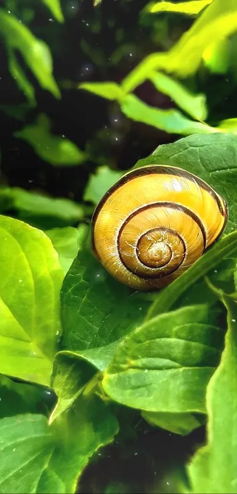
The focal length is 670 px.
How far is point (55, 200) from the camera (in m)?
0.139
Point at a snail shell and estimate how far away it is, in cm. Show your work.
Pixel: (156, 225)
Endpoints: (99, 259), (213, 191)
Size in the image = sqrt((213 - 99)^2 + (259 - 191)^2) = 133 px
Actual size: about 2.3 cm
Depth = focal length * actual size / size in the image = 670 * 2.3 / 133 = 11.6 cm
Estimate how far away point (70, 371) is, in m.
0.114
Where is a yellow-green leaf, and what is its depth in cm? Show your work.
Pixel: (180, 95)
Endpoints: (151, 73), (206, 114)
Size in the image = sqrt((206 - 151)^2 + (114 - 73)^2) = 69 px
Actual size: about 1.4 cm
Depth = focal length * actual size / size in the image = 670 * 1.4 / 69 = 13.6 cm
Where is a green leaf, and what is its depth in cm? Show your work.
Pixel: (167, 362)
Endpoints: (115, 400), (219, 314)
Size in the image = sqrt((219 - 115)^2 + (400 - 314)^2) = 135 px
Actual size: about 2.1 cm
Depth = focal length * actual size / size in the image = 670 * 2.1 / 135 = 10.4 cm
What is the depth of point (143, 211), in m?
0.114
